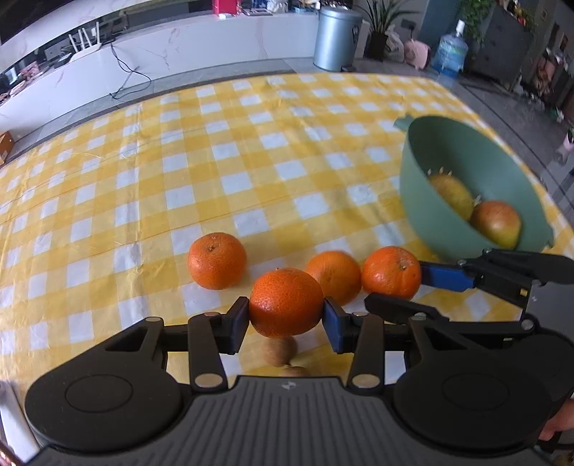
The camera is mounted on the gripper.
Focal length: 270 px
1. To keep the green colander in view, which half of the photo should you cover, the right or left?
left
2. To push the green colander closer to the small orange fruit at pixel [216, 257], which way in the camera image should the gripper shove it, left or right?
left
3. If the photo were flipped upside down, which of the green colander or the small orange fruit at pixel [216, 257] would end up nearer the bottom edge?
the green colander
